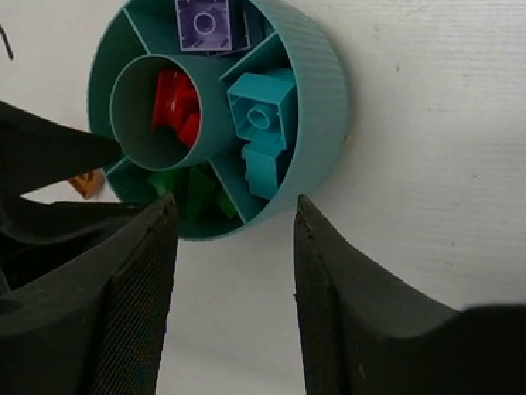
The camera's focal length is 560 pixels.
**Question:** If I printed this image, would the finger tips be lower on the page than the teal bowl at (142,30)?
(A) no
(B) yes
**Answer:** (B)

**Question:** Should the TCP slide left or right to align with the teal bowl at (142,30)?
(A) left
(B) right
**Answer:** (A)

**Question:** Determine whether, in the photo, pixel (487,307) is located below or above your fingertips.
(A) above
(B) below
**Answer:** (B)

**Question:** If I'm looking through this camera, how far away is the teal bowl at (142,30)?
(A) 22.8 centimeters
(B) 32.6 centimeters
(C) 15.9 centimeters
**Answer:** (B)

